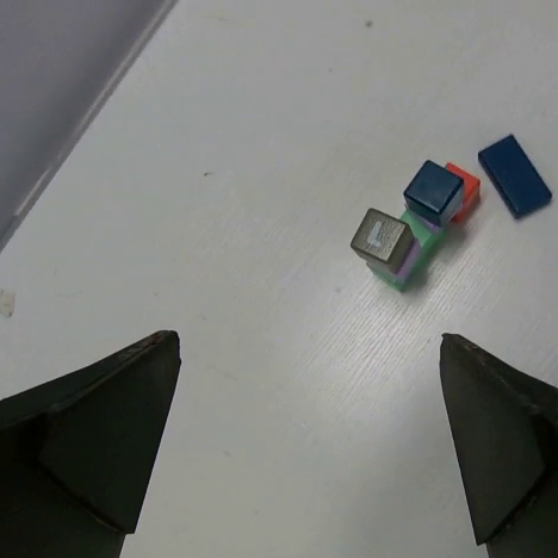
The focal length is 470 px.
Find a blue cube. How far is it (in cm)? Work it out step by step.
Pixel: (434, 191)
Endpoints: (421, 216), (450, 172)
Apparent span = √((450 − 421)² + (216 − 172)²) = 53 px
True span ≈ 3.4 cm
Depth = focal length × true span / apparent span = 470 × 3.4 / 53 = 30.2 cm
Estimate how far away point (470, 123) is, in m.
0.386
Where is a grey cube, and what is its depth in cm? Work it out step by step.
Pixel: (384, 239)
Endpoints: (357, 229), (406, 253)
Apparent span = √((406 − 357)² + (253 − 229)²) = 55 px
True span ≈ 3.6 cm
Depth = focal length × true span / apparent span = 470 × 3.6 / 55 = 30.8 cm
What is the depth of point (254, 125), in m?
0.447
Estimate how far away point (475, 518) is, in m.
0.115
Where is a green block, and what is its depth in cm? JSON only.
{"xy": [429, 237], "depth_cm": 35.1}
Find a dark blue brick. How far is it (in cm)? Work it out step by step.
Pixel: (503, 160)
Endpoints: (494, 144), (535, 209)
Apparent span = √((535 − 494)² + (209 − 144)²) = 77 px
True span ≈ 6.1 cm
Depth = focal length × true span / apparent span = 470 × 6.1 / 77 = 37.2 cm
